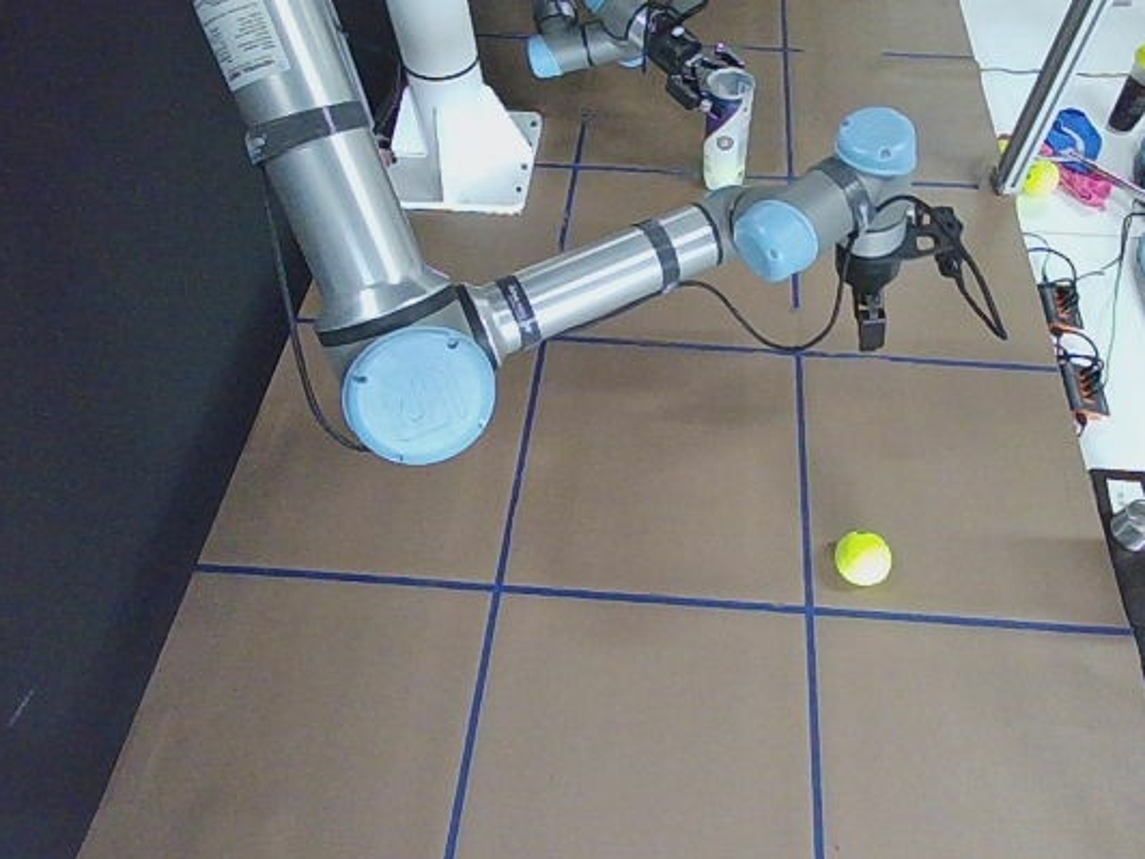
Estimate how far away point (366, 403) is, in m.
0.60
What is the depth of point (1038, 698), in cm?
94.5
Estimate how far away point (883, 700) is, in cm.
94.6
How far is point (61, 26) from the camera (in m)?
0.82
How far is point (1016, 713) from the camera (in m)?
0.94
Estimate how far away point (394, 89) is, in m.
1.38
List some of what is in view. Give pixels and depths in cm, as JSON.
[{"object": "pink cloth", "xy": [1092, 188], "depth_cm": 157.4}, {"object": "blue cloth", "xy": [1072, 130], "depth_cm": 168.7}, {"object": "small metal cup", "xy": [1141, 524], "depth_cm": 108.5}, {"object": "metal reacher grabber stick", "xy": [1141, 194], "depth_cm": 156.0}, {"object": "spare tennis ball on desk", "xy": [1042, 179], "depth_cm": 155.0}]
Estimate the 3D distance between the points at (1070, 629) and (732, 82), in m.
0.95
